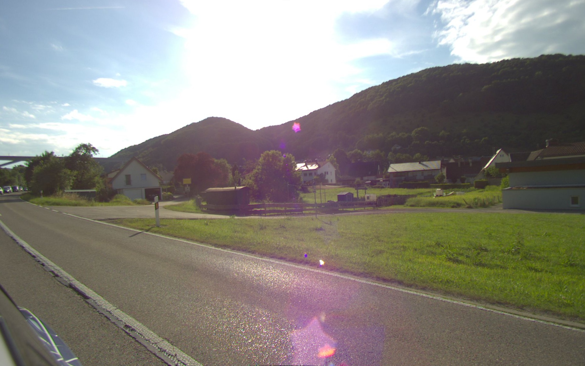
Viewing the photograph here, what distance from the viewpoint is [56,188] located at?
37.1 m

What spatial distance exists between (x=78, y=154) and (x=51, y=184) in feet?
30.1

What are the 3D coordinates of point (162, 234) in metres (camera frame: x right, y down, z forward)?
(-3.93, 1.59, 9.49)

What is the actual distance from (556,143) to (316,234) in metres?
56.6

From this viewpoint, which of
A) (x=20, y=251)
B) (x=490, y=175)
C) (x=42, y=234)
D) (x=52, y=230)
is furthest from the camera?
(x=490, y=175)

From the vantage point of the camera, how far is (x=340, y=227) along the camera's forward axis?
14327 millimetres

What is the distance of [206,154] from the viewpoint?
66.5 metres

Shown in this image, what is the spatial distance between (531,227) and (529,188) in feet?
64.3

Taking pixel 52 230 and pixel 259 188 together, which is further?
pixel 259 188

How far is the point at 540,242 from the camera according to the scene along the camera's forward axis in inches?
369

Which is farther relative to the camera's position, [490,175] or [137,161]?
[490,175]

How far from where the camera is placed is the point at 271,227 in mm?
14517

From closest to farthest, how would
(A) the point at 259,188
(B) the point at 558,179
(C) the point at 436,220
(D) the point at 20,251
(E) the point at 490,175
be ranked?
(D) the point at 20,251
(C) the point at 436,220
(B) the point at 558,179
(A) the point at 259,188
(E) the point at 490,175

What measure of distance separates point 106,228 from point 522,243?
530 inches

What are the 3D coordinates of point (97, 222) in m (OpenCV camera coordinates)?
(-8.12, 1.66, 12.93)

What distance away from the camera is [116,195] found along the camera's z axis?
46.6m

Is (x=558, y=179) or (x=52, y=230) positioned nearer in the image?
(x=52, y=230)

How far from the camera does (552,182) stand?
100ft

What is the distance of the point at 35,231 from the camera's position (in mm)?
10531

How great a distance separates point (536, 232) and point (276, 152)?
44.7 m

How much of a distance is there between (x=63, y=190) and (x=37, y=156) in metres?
37.4

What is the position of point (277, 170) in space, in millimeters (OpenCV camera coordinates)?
(-1706, -1897, 50064)

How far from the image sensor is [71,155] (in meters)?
44.1
